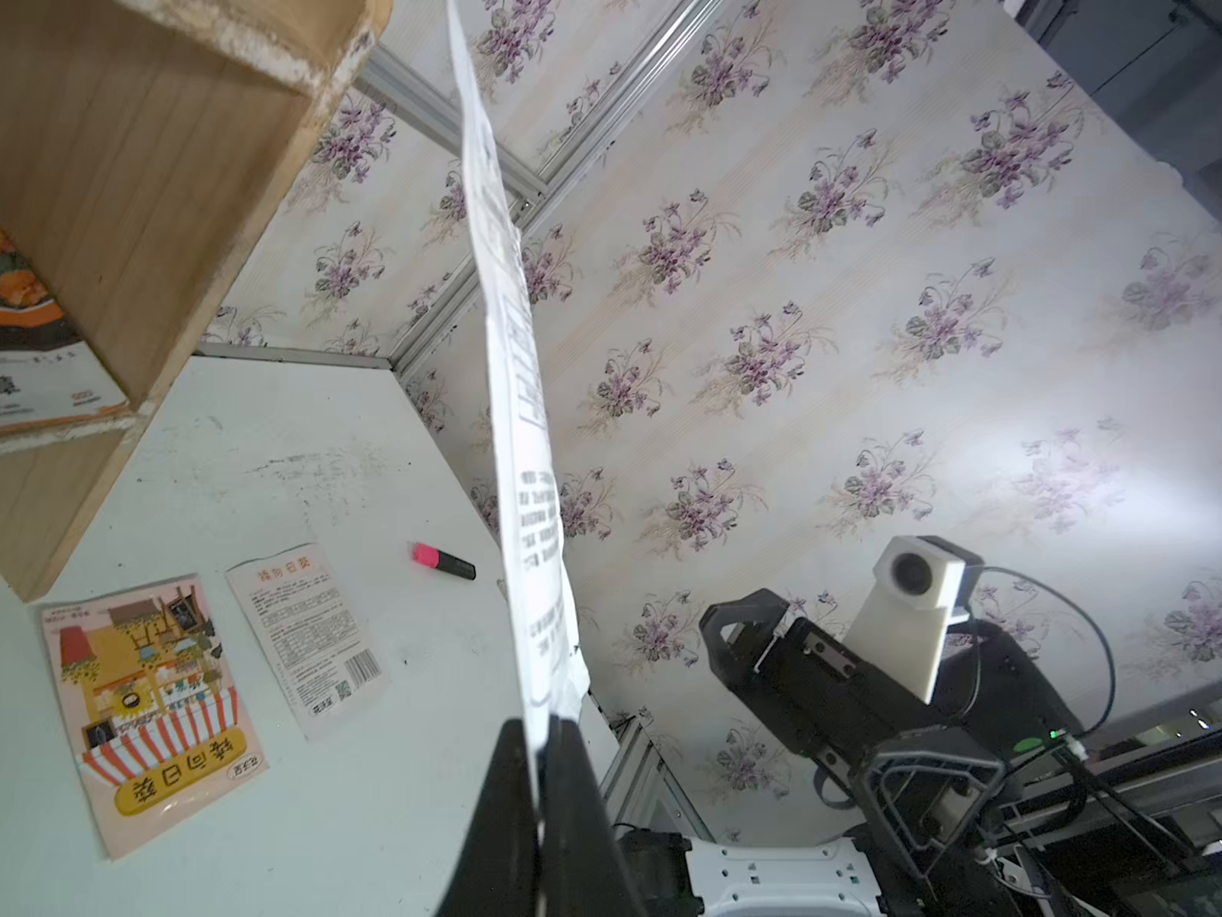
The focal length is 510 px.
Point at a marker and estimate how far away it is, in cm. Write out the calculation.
Pixel: (428, 555)
Edges: (414, 551), (475, 572)
Size in pixels = sqrt((475 - 414)^2 + (572 - 551)^2) = 65 px
Real size: about 9.5 cm
Distance from the camera = focal length * real size / size in pixels = 510 * 9.5 / 65 = 74.5 cm
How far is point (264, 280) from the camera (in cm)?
67.7
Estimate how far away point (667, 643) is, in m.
0.84
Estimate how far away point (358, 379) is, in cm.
84.2
